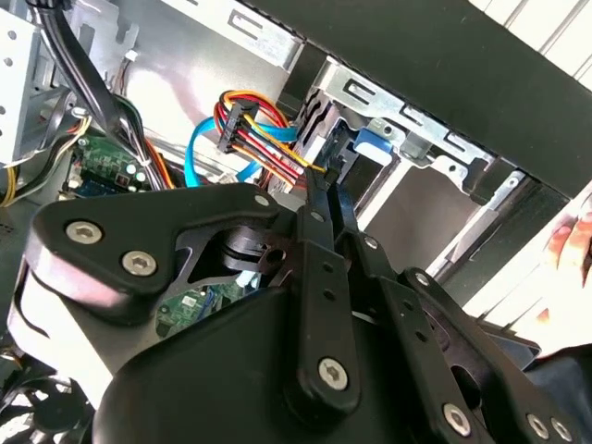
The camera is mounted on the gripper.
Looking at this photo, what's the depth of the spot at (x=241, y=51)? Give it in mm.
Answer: 283 mm, roughly.
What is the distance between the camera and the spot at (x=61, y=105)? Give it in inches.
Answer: Somewhere near 8.6 in.
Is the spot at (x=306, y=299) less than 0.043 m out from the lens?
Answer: No
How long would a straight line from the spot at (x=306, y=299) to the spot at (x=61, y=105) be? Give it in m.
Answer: Looks like 0.218 m.
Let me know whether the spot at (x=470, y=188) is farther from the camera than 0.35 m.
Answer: No
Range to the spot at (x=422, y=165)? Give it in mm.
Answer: 164 mm from the camera.
